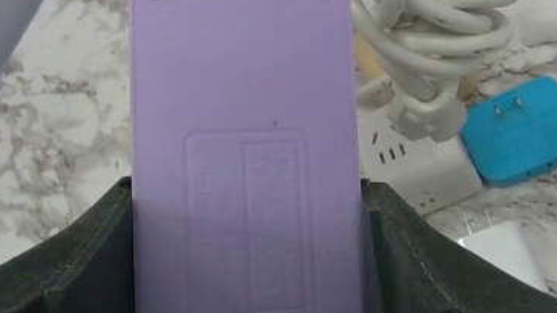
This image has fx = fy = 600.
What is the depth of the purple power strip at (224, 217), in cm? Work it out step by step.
Actual size ≈ 4.8 cm
Edges: (136, 220), (359, 213)
Apparent size = √((359 − 136)² + (220 − 213)²) = 223 px
Depth = focal length × actual size / apparent size = 600 × 4.8 / 223 = 12.9 cm
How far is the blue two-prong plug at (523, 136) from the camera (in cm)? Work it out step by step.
Actual size ≈ 5.5 cm
Edges: (504, 93), (541, 174)
Apparent size = √((541 − 504)² + (174 − 93)²) = 89 px
Depth = focal length × actual size / apparent size = 600 × 5.5 / 89 = 37.1 cm
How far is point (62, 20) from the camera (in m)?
0.694
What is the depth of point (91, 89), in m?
0.611
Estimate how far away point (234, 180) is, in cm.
12.8
